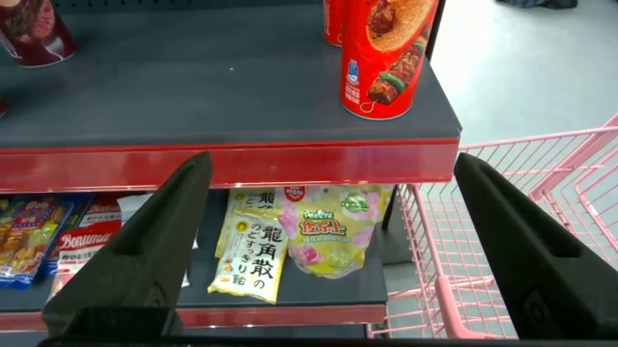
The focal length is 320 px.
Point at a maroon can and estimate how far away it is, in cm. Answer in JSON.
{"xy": [34, 29], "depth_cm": 33.4}
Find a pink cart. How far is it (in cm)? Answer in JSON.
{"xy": [572, 166], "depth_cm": 60.6}
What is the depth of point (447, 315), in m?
0.36
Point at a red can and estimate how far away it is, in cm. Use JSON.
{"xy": [384, 53], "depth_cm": 23.5}
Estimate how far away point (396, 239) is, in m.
1.14
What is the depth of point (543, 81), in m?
1.78
